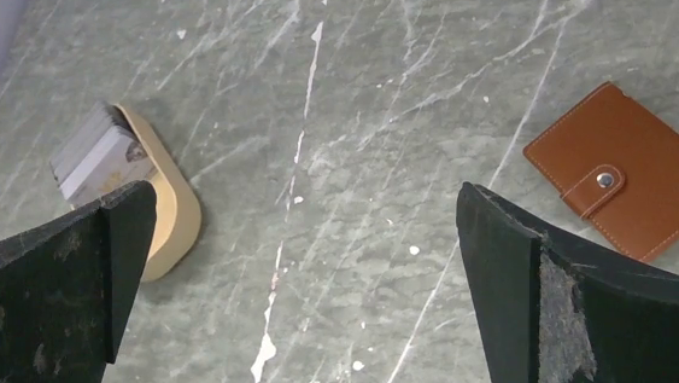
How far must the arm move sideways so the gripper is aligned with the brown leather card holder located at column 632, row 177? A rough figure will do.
right by 21cm
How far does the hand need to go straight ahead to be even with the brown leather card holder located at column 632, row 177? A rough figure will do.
11cm
